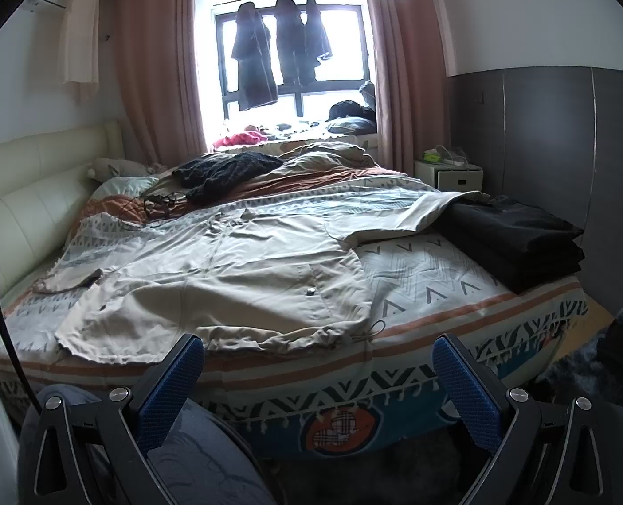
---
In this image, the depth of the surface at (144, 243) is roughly 0.8 metres.
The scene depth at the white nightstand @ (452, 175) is 1.6 metres.
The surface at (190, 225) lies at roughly 1.0 metres from the camera.
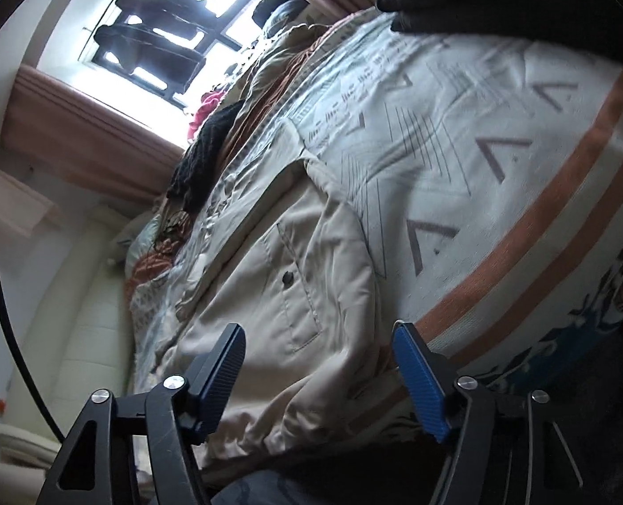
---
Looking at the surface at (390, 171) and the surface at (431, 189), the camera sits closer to the surface at (431, 189).
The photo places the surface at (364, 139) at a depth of 0.3 metres.
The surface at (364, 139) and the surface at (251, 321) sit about 0.2 metres from each other.
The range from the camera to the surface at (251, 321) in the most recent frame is 0.3 metres.
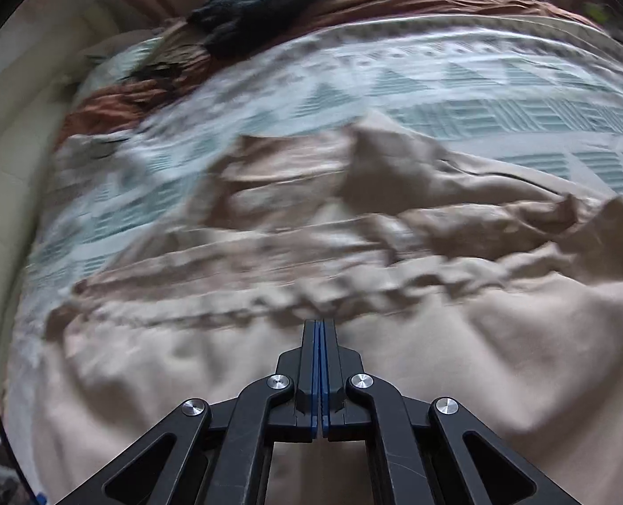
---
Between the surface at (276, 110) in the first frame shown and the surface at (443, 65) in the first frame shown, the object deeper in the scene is the surface at (276, 110) in the first frame shown.
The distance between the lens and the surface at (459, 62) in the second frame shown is 0.2 metres.
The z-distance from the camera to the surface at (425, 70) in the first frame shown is 1.6 metres.
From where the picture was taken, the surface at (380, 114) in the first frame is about 1.7 metres away.
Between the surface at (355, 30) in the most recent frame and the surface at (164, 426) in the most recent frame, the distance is 0.5 metres.
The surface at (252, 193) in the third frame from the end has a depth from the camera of 1.2 metres.
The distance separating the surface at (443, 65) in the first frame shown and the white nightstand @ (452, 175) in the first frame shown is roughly 1.0 metres.
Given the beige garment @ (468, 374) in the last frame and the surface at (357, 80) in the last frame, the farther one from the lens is the surface at (357, 80) in the last frame.
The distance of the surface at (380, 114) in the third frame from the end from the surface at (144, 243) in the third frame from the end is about 1.7 metres.
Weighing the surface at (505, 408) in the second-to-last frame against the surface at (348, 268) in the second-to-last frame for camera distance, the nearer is the surface at (505, 408) in the second-to-last frame.
